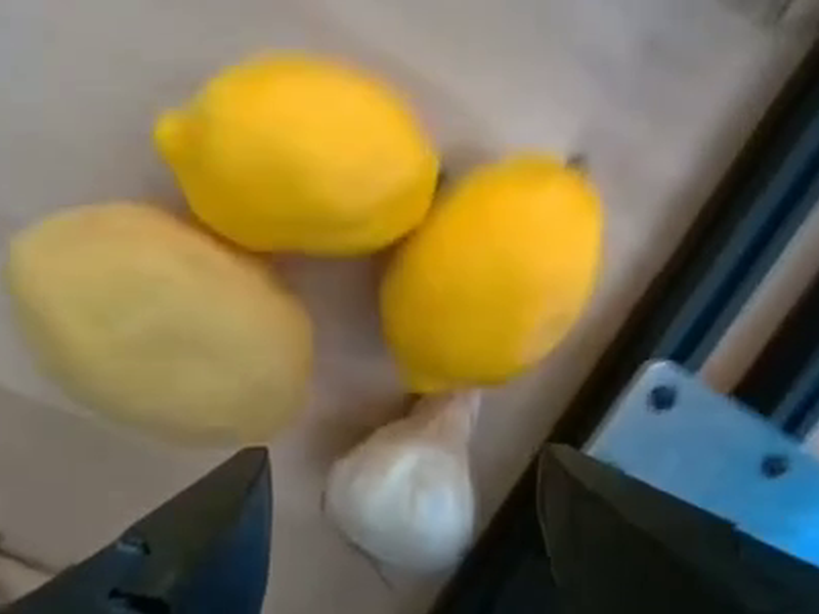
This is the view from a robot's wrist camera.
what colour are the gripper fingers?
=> The gripper fingers are black.
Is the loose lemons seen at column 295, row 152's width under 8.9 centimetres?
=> yes
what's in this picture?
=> Two lemons, a pale yellow potato-like item and a bulb of garlic on a light surface, with a metal frame on the right and gripper fingers at the bottom.
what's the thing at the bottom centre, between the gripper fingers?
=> a garlic bulb
